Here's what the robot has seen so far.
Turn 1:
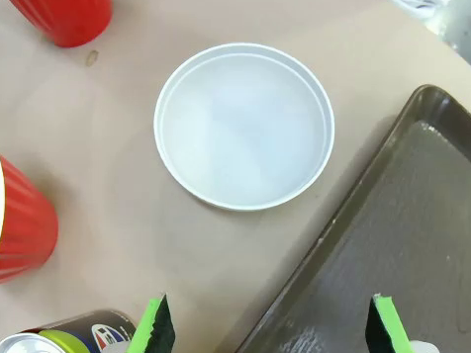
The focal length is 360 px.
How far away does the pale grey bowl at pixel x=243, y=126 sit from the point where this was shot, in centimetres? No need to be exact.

27

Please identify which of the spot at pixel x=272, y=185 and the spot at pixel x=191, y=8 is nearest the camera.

spot at pixel x=272, y=185

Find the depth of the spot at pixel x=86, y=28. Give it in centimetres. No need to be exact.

26

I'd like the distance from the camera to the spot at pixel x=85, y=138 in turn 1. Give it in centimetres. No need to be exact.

26

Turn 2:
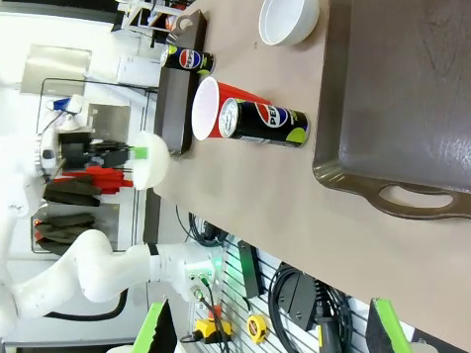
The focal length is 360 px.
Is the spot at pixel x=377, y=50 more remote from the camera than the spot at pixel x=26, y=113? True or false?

false

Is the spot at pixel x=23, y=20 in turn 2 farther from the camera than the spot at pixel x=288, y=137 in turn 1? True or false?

true

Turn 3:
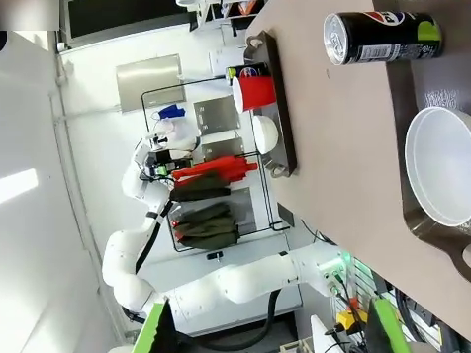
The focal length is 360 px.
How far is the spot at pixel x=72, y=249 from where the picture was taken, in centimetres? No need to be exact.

352

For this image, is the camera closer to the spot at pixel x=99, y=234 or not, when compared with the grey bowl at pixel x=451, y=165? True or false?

false

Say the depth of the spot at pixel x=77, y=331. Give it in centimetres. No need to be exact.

306

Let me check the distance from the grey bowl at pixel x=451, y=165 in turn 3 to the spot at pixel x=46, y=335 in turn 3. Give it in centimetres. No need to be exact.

313

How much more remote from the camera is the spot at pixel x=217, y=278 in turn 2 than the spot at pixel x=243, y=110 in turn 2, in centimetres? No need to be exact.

57

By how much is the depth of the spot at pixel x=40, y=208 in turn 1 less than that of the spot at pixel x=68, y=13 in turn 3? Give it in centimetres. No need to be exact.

370

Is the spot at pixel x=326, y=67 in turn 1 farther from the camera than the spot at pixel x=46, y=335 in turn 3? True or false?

false

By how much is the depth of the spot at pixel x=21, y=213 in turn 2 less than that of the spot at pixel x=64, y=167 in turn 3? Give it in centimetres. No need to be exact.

320

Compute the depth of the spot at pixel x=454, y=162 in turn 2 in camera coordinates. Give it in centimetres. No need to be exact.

29

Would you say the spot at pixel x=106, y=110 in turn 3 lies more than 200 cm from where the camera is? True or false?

true

